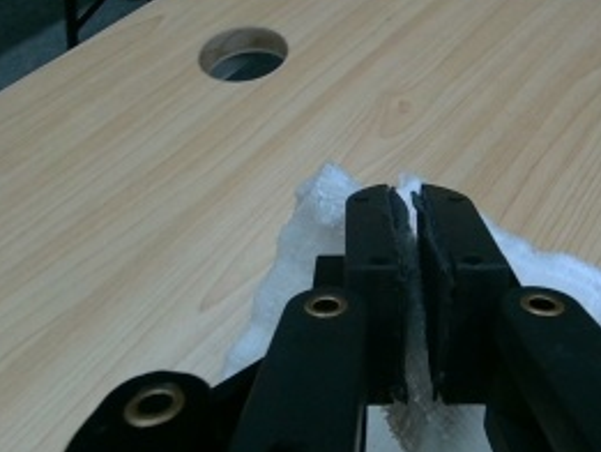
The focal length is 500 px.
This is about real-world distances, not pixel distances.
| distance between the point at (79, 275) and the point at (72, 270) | 4 millimetres. |
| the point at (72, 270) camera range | 215 millimetres. |
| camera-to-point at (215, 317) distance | 194 millimetres. |
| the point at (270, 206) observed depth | 223 millimetres. |
